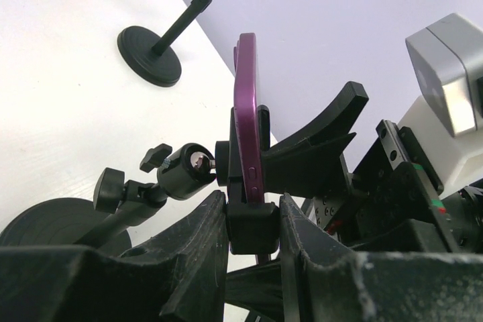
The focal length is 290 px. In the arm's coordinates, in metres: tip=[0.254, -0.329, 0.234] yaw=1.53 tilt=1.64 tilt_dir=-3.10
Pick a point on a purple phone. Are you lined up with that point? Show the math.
Purple phone: at (244, 49)
Going straight down, the gripper lands at: (71, 301)
Error right in the picture ≈ -0.050 m, after correcting for the viewing angle (in raw pixels, the point is right of the landing spot)
Error up in the picture ≈ 0.030 m
Picture right, in the arm's axes = (cos(yaw), sin(yaw)) = (cos(1.53), sin(1.53)) = (0.041, 0.999)
Picture up, in the arm's axes = (-sin(yaw), cos(yaw)) = (-0.999, 0.041)
Move = error right × picture right + error up × picture up = -0.050 × (0.041, 0.999) + 0.030 × (-0.999, 0.041) = (-0.032, -0.049) m
New position = tip + move = (0.254, -0.329) + (-0.032, -0.049) = (0.222, -0.378) m
Distance to move = √((-0.032)² + (-0.049)²) = 0.059 m
Lined up (within 0.02 m)? 0.059 ≥ 0.02, so no
